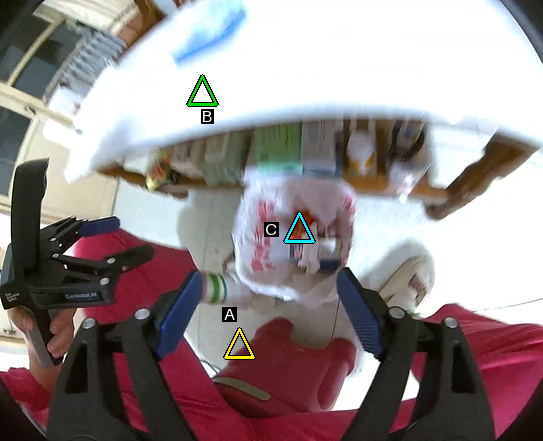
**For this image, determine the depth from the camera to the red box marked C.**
21.0 inches

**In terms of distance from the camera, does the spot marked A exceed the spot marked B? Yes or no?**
yes

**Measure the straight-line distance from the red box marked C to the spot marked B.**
17.4 inches

